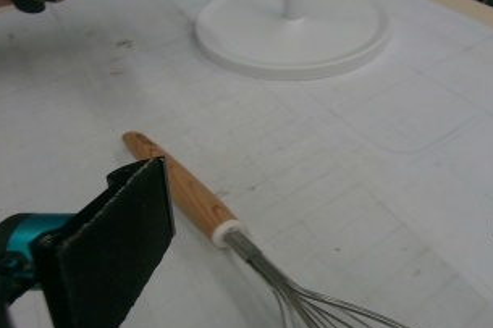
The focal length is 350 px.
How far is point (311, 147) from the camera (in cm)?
25.7
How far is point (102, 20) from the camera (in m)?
0.412
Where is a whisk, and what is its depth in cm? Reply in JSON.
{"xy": [341, 325], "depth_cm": 17.2}
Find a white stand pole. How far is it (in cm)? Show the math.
Pixel: (303, 37)
Endpoints: (198, 20), (387, 20)
Apparent size = 387 - 198 = 189 px
Real size: about 20.3 cm
Depth = focal length * real size / apparent size = 350 * 20.3 / 189 = 37.6 cm
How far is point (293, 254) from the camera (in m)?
0.199
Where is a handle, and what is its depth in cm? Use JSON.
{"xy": [207, 214], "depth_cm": 19.1}
